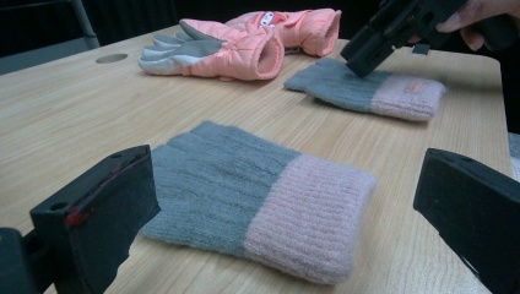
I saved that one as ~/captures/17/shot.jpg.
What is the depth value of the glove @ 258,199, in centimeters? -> Roughly 15 cm.
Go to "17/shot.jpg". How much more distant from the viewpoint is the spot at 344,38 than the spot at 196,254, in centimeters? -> The gap is 38 cm.
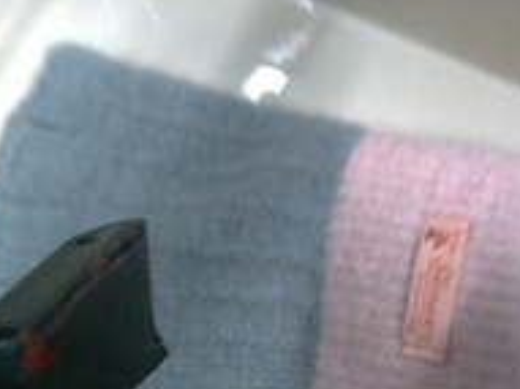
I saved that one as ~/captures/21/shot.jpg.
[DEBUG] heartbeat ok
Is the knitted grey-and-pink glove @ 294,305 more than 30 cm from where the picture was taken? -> no
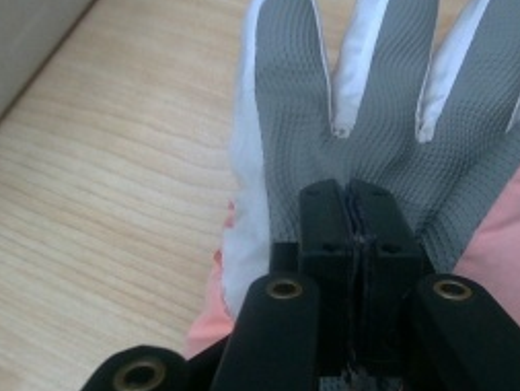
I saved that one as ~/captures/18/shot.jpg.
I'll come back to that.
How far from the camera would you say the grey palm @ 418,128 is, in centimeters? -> Roughly 15 cm.
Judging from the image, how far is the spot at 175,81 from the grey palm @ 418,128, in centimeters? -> It's about 12 cm.
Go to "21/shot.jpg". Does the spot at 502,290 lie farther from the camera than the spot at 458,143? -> no
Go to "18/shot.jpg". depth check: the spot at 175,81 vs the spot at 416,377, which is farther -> The spot at 175,81 is deeper.
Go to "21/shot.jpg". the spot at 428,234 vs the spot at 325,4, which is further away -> The spot at 325,4 is farther.
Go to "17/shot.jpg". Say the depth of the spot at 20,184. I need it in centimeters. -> About 20 cm.
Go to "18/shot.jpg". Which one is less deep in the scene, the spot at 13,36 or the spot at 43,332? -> The spot at 43,332, I think.
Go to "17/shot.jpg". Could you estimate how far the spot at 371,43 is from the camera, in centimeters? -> It's 25 cm away.
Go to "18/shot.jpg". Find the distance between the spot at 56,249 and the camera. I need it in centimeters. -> 19 cm.
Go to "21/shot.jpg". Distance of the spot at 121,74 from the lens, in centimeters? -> 20 cm from the camera.
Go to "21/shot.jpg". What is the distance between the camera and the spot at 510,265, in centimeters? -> I'd say 11 cm.
